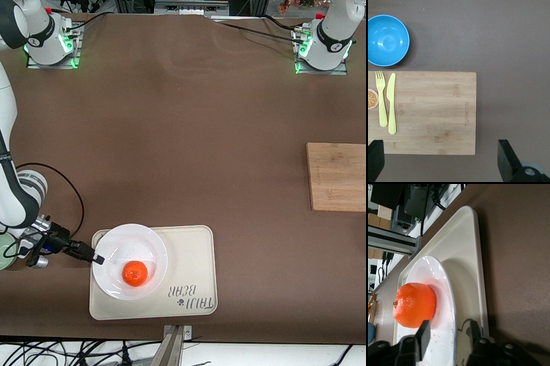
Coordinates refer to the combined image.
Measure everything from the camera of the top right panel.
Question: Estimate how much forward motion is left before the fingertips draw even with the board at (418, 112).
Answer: around 37.8cm

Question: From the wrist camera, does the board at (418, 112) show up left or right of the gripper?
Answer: left

